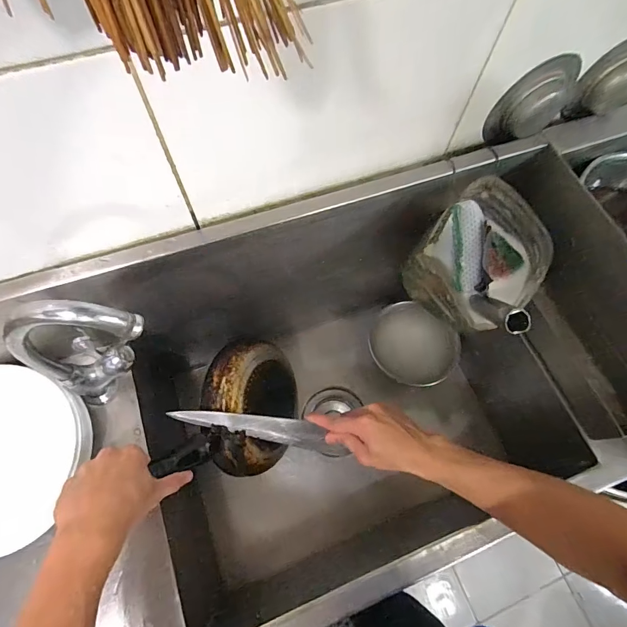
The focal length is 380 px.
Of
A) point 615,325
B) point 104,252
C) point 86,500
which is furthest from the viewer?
point 615,325

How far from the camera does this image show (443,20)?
30.3 centimetres

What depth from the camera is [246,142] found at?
1.090 feet

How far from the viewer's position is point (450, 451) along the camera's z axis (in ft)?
1.449

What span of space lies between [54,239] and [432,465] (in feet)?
1.474

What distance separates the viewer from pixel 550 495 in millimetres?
363

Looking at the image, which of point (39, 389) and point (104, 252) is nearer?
point (104, 252)

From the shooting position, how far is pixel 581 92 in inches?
17.43

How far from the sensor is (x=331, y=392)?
679mm

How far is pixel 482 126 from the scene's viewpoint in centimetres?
43.6

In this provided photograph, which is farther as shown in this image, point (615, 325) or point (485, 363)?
point (485, 363)

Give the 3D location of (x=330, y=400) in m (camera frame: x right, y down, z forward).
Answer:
(0.031, 0.160, 0.702)

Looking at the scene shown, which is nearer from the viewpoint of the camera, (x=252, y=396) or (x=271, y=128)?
(x=271, y=128)

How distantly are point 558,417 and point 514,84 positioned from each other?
40.3 centimetres

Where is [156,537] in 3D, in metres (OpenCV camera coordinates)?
(-0.170, 0.242, 0.415)

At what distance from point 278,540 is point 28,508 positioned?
1.145ft

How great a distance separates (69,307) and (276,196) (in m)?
0.233

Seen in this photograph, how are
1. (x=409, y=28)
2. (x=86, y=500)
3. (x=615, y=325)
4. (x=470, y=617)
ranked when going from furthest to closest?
1. (x=470, y=617)
2. (x=615, y=325)
3. (x=86, y=500)
4. (x=409, y=28)

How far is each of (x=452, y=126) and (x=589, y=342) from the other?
32.3 centimetres

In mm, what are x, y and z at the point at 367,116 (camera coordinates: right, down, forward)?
(50, -183, 357)

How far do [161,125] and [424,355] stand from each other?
1.810ft

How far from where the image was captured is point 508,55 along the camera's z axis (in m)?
0.360

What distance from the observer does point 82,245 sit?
1.207ft
